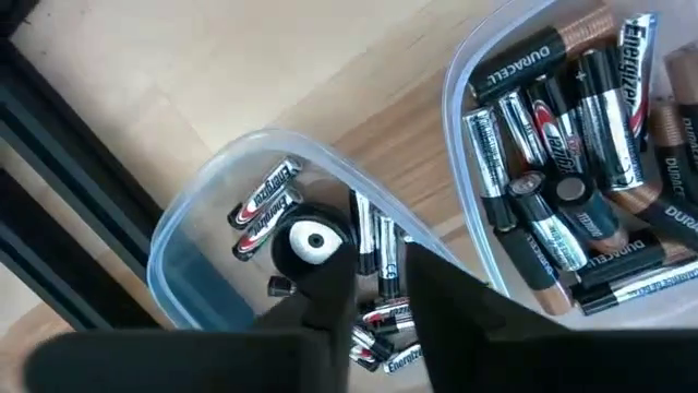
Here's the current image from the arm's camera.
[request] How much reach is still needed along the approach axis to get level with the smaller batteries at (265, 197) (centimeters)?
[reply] about 6.4 centimeters
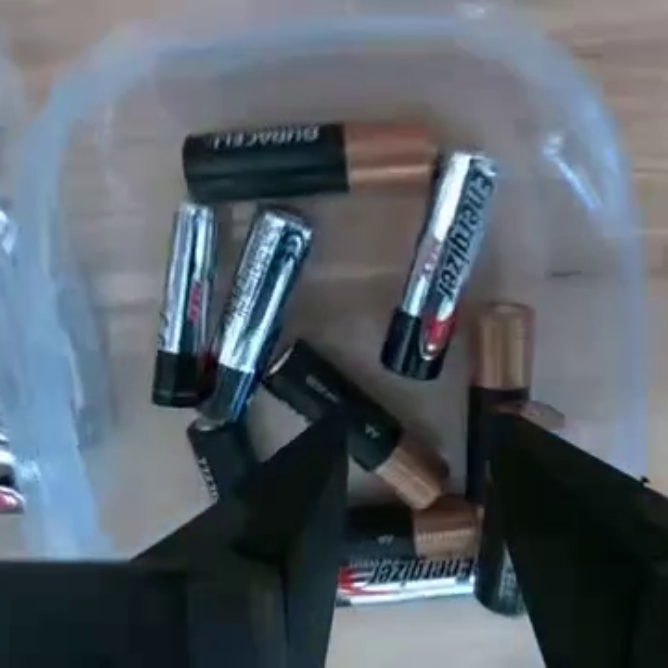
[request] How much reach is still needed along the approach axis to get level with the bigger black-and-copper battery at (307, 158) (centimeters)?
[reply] about 3.5 centimeters
